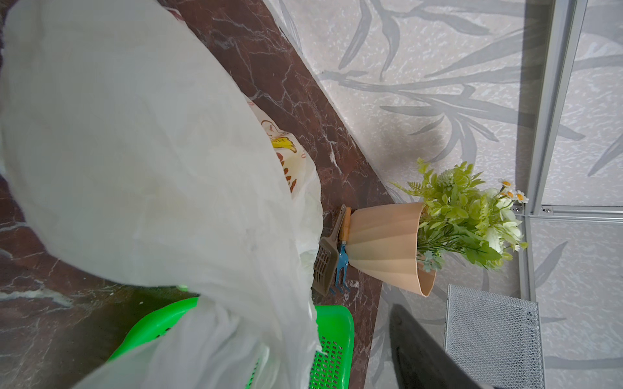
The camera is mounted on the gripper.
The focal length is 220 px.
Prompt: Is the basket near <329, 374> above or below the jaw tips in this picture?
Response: below

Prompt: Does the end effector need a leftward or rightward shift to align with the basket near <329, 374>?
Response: right

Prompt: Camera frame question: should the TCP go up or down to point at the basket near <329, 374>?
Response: down

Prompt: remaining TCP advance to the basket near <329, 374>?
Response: 15.5 cm

